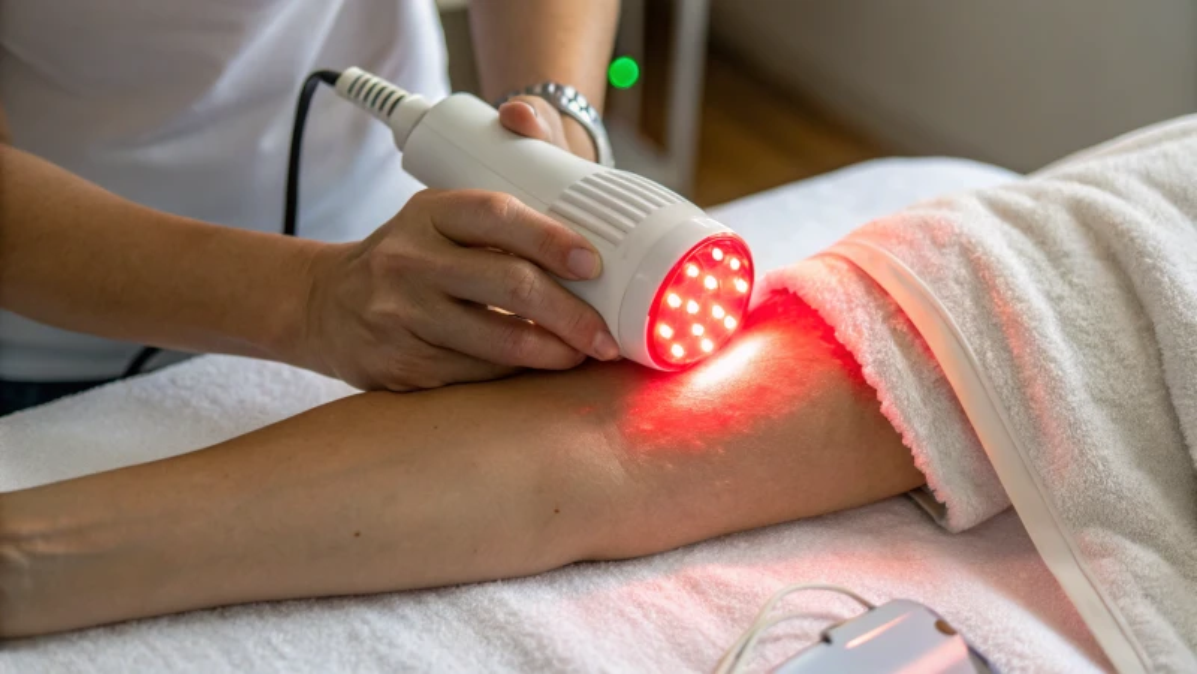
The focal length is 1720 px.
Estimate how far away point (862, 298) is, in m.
0.79
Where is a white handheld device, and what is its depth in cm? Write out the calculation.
Pixel: (605, 205)
Edge pixels: (350, 68), (739, 322)
Size in the image = √((739 − 350)² + (322 − 68)²) = 465 px
Physical size ≈ 20.4 cm
Distance = focal length × physical size ÷ size in the image = 1720 × 20.4 ÷ 465 = 75.5 cm
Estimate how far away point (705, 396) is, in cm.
78.1
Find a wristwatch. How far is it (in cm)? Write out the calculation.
Pixel: (573, 111)
Edge pixels: (533, 84), (614, 155)
Size in the image = √((614 − 533)² + (155 − 84)²) = 108 px
Physical size ≈ 5.7 cm
Distance = focal length × physical size ÷ size in the image = 1720 × 5.7 ÷ 108 = 90.8 cm
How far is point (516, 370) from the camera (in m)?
0.80
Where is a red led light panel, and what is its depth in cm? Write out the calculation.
Pixel: (700, 303)
Edge pixels: (660, 366), (739, 238)
Size in the image = √((739 − 660)² + (366 − 238)²) = 150 px
Physical size ≈ 6.6 cm
Distance = focal length × physical size ÷ size in the image = 1720 × 6.6 ÷ 150 = 75.7 cm
